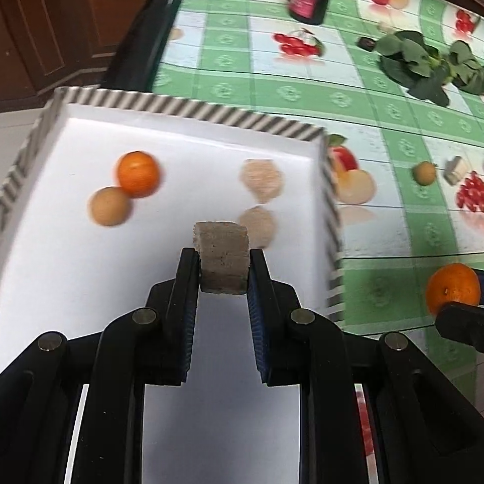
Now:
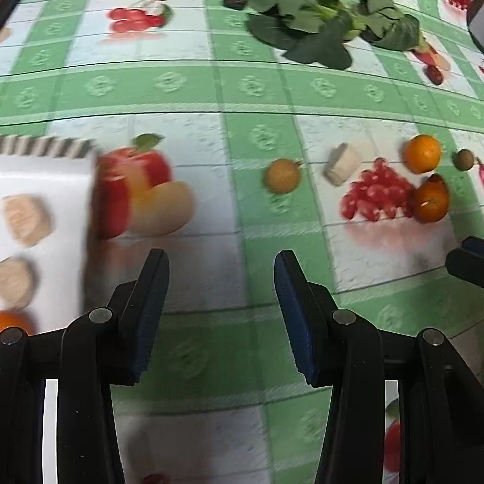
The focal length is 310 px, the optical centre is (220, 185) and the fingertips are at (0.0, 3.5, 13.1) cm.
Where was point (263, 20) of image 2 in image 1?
[391, 63]
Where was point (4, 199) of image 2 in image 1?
[247, 161]
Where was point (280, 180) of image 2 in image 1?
[426, 176]
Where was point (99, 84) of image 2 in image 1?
[289, 92]
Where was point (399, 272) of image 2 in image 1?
out of view
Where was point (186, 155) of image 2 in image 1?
[363, 153]
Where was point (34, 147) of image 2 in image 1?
[273, 126]
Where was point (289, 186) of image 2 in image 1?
[429, 180]
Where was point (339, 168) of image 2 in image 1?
[457, 172]
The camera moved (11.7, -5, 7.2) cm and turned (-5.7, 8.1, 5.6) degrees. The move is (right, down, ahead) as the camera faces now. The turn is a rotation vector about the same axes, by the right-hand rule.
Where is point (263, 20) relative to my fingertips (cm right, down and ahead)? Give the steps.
Match in image 1: (391, 63)
Lens distortion: too large to triangulate
Depth by eye ≈ 27.8 cm
Right of the camera ≈ 4.3 cm
Down from the camera ≈ -16.6 cm
From the fingertips = (right, down, depth) - fingertips = (4.3, -16.6, 27.8) - (0.0, 3.5, 13.1) = (4.3, -20.1, 14.7) cm
Between the fingers? no
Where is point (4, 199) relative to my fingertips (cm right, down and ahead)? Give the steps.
Match in image 1: (247, 161)
Lens distortion: too large to triangulate
Depth by eye ≈ 15.6 cm
Right of the camera ≈ -13.2 cm
Down from the camera ≈ 0.8 cm
From the fingertips = (right, down, depth) - fingertips = (-13.2, 0.8, 15.6) - (0.0, 3.5, 13.1) = (-13.2, -2.7, 2.5) cm
Between the fingers? no
